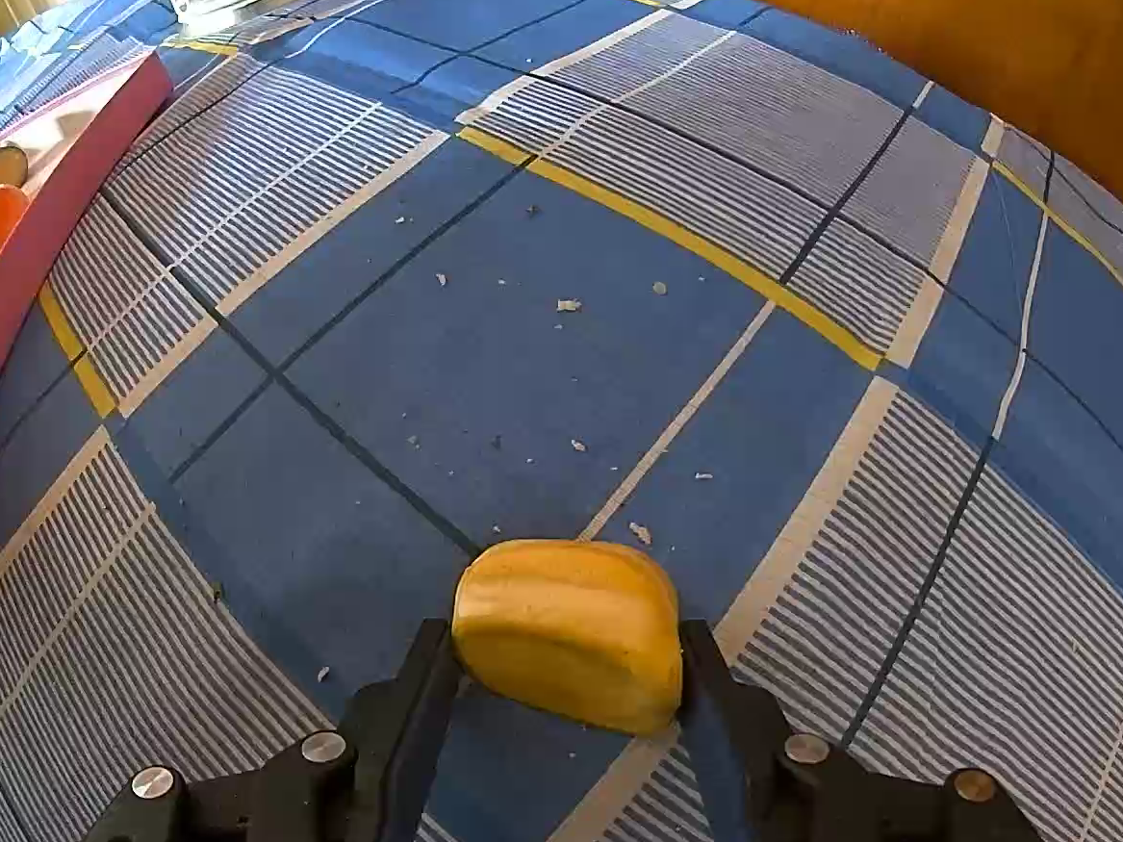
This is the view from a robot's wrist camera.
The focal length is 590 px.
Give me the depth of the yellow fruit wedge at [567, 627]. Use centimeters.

10.0

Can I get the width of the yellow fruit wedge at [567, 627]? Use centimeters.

4.2

